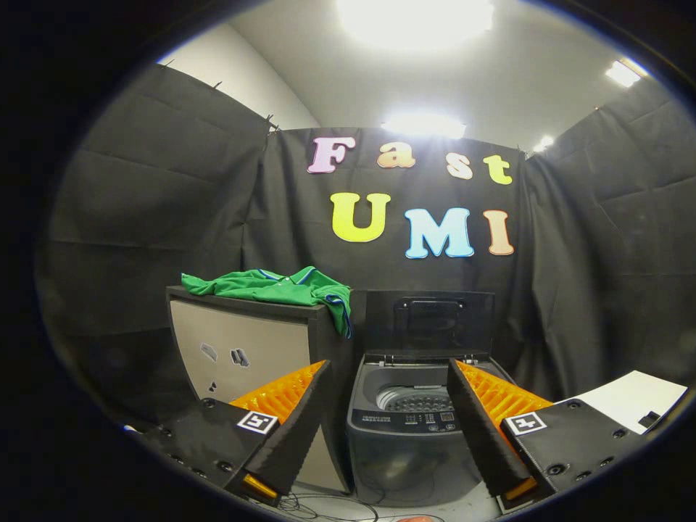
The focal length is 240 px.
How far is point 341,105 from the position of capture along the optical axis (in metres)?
2.378

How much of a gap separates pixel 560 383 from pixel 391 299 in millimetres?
951

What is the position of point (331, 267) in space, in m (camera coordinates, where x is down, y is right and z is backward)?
(0.035, -0.084, -1.192)

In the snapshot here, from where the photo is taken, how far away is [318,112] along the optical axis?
2.533 meters

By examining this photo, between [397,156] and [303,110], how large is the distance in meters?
1.902

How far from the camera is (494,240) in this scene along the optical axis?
43.36 inches

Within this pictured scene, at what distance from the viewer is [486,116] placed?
1992 mm

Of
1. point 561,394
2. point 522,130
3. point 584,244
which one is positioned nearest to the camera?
point 561,394

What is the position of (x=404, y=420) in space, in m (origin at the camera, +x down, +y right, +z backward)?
(0.338, 0.086, -0.336)

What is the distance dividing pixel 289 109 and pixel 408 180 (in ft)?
6.160

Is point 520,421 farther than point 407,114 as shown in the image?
No

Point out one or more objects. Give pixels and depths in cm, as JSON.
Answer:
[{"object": "flat-topped cabinet", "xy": [246, 348], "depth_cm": 36.7}, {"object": "boxy grey washing machine", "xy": [411, 428], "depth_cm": 31.1}]

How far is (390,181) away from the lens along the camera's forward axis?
1253mm

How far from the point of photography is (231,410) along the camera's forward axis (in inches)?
2.87

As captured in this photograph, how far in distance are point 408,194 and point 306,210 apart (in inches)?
21.91

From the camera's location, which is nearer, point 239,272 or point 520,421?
point 520,421

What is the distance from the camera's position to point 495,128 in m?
2.146

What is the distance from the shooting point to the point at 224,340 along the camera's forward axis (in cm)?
38.1
